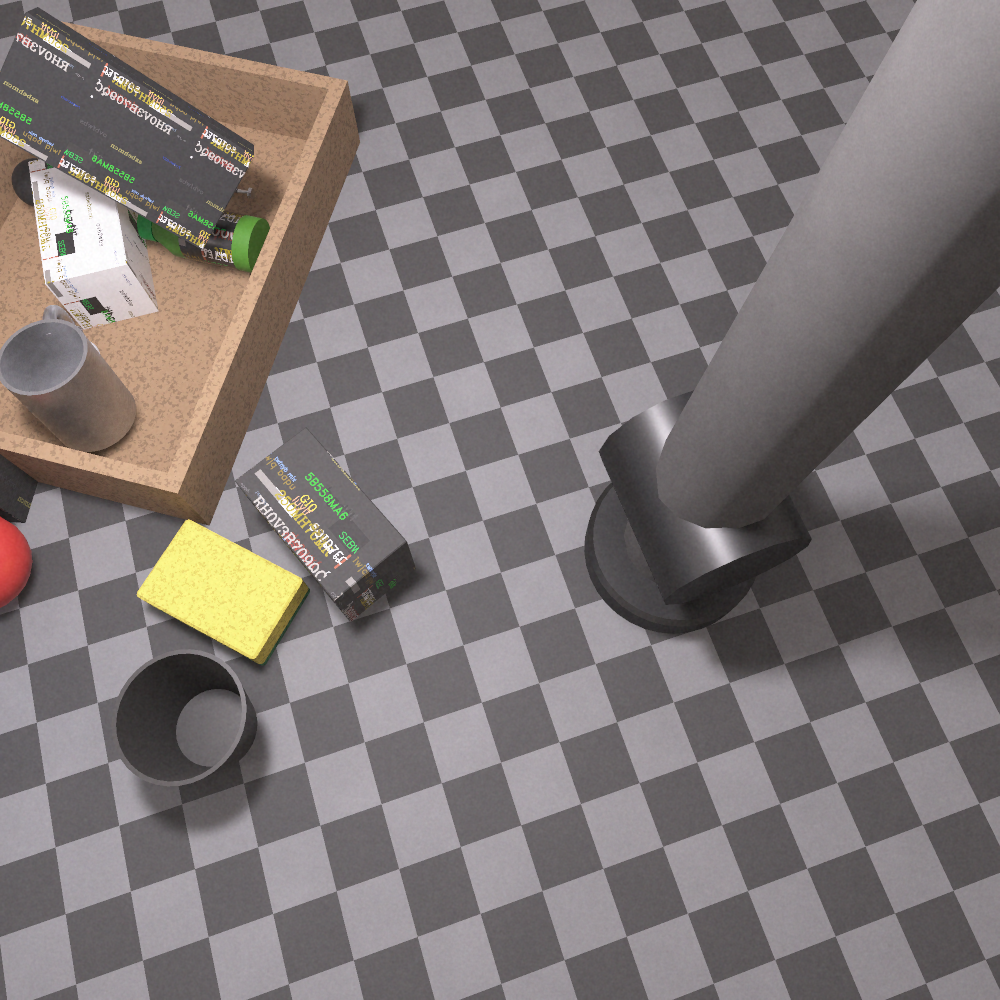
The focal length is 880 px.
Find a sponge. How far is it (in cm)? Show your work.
Location: (225, 592)
Opposite edges: (161, 556), (288, 626)
Apparent size = sqrt((288 - 161)**2 + (626 - 556)**2) = 145 px
Actual size ~ 11.0 cm
Distance = focal length * actual size / apparent size = 880 * 11.0 / 145 = 66.8 cm
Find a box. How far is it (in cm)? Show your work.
Location: (328, 523)
Opposite edges: (272, 453), (386, 591)
Apparent size = sqrt((386 - 272)**2 + (591 - 453)**2) = 179 px
Actual size ~ 13.4 cm
Distance = focal length * actual size / apparent size = 880 * 13.4 / 179 = 65.9 cm
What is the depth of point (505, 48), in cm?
88.4
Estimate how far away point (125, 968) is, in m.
0.603
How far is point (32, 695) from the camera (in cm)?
66.6
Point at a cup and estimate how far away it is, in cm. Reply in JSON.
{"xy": [182, 718], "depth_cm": 65.6}
